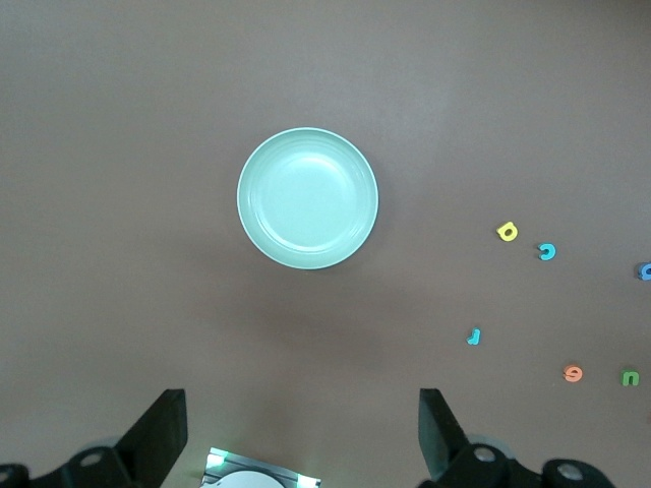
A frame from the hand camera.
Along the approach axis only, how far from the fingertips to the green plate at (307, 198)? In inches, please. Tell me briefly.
About 16.4 inches along the axis.
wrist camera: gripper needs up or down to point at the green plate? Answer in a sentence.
It's up.
